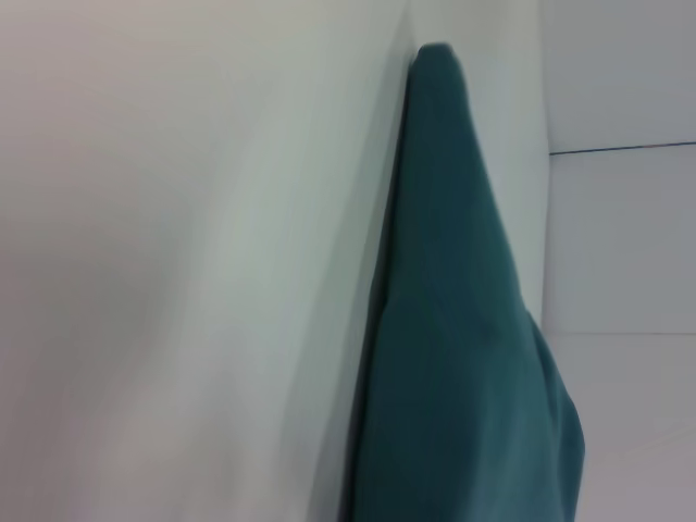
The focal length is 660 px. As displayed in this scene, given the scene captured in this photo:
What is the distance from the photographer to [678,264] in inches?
40.78

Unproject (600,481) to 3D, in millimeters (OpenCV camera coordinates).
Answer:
(345, 287, 888)

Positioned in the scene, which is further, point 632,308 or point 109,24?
point 632,308

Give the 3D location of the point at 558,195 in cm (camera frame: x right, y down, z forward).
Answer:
(38.9, -12.6, 118.8)

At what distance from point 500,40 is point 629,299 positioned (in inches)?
21.95

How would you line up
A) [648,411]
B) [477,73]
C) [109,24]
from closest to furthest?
[109,24], [477,73], [648,411]

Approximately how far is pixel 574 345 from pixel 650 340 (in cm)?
10.5

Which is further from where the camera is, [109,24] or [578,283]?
[578,283]

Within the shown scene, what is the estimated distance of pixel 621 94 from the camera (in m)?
1.102

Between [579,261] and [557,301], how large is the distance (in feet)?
0.276

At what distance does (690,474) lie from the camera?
2.812 feet

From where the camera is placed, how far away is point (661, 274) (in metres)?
1.035

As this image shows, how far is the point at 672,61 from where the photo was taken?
1035 mm

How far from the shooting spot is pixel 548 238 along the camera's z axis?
45.06 inches

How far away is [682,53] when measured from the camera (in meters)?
1.022

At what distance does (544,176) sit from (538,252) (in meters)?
0.164

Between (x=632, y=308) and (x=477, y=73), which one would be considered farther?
(x=632, y=308)

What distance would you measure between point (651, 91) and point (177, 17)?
1.105m

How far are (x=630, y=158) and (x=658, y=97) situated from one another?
4.89 inches

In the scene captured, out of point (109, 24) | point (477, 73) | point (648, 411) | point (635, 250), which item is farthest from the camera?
point (635, 250)

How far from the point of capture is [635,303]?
3.351 feet

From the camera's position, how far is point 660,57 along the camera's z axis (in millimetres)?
1033

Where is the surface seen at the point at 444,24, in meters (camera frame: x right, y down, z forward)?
(0.064, -0.149, 0.412)
